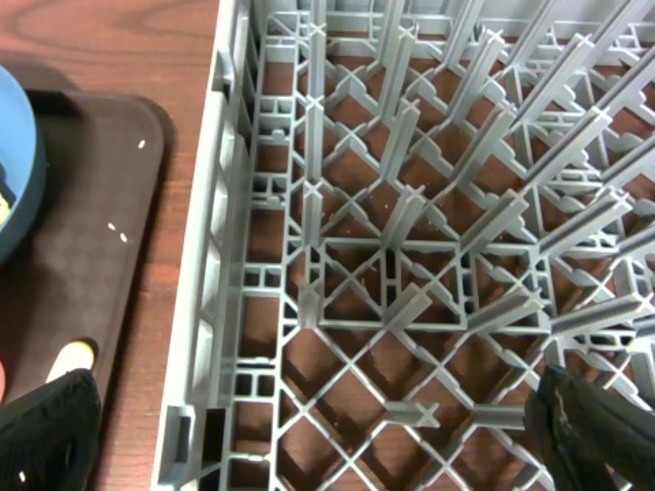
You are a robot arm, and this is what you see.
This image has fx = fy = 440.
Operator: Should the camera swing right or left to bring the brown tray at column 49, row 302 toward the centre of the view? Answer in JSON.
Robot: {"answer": "left"}
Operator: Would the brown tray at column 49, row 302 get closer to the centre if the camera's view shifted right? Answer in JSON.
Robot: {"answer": "no"}
